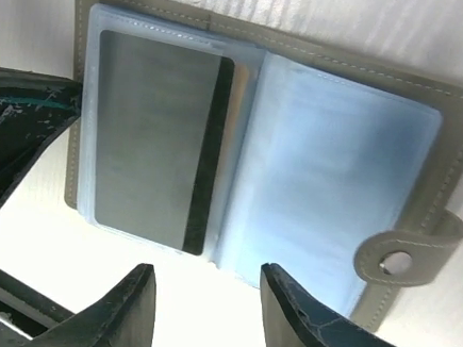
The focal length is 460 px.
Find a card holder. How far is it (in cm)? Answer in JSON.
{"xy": [268, 149], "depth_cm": 18.1}
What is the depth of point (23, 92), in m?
0.17
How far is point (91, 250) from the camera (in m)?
0.25
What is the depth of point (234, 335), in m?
0.23
